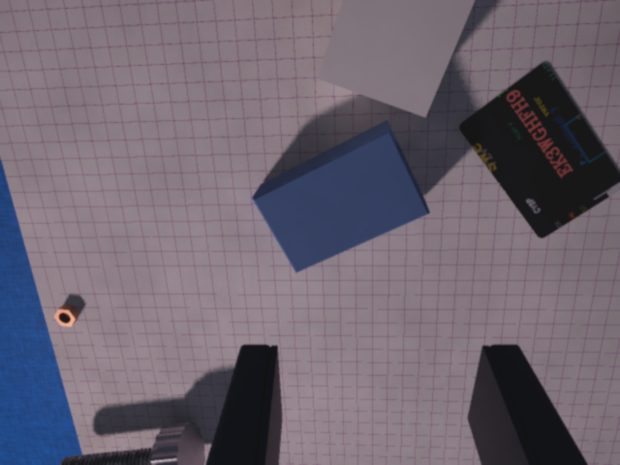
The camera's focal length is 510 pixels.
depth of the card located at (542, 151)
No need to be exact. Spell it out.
two hundred eighty millimetres
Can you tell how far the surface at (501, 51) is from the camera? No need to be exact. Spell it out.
two hundred sixty-four millimetres
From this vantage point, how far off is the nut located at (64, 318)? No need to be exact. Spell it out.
three hundred forty-eight millimetres
